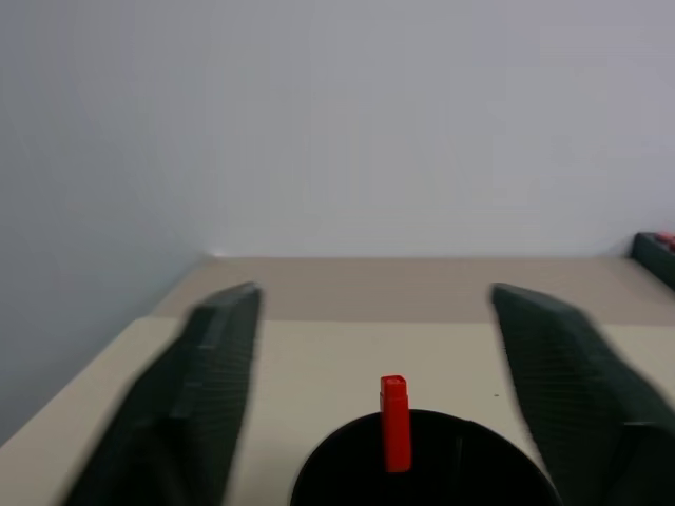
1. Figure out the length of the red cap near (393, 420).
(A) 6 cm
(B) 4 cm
(B)
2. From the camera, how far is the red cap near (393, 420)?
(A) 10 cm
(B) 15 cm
(B)
